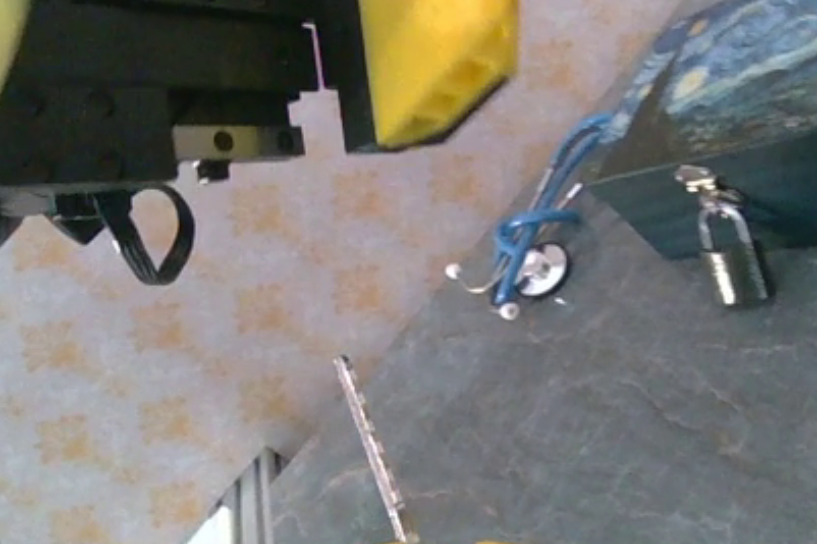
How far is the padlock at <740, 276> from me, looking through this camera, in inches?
15.3 inches
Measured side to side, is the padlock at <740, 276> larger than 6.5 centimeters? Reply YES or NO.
NO
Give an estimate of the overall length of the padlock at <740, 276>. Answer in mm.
56 millimeters
